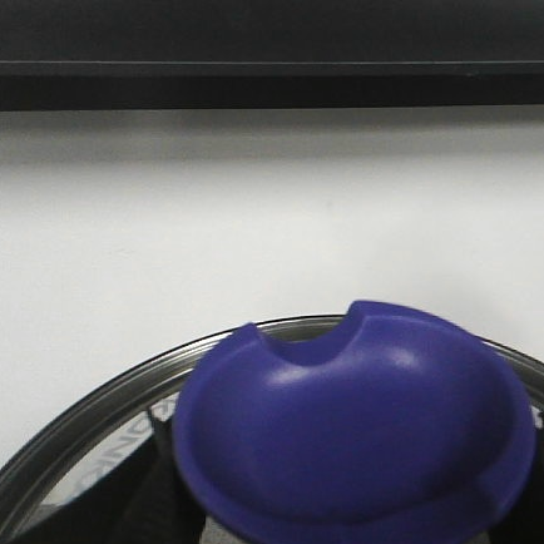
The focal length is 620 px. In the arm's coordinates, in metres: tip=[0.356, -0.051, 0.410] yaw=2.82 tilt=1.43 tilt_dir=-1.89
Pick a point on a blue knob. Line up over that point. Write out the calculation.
Blue knob: at (365, 445)
Where the gripper would land: (350, 451)
Offset right in the picture ~ 0.003 m
Offset up in the picture ~ -0.008 m
Picture right, in the arm's axes = (cos(yaw), sin(yaw)) = (cos(2.82), sin(2.82)) = (-0.949, 0.316)
Picture up, in the arm's axes = (-sin(yaw), cos(yaw)) = (-0.316, -0.949)
Move = offset right * picture right + offset up * picture up = 0.003 * (-0.949, 0.316) + (-0.008) * (-0.316, -0.949) = (0.000, 0.009) m
Goal = tip + move = (0.356, -0.051) + (0.000, 0.009) = (0.356, -0.042) m
Distance to move = sqrt(0.000**2 + 0.009**2) = 0.009 m
Already lined up (within 0.02 m)? 0.009 < 0.02, so yes
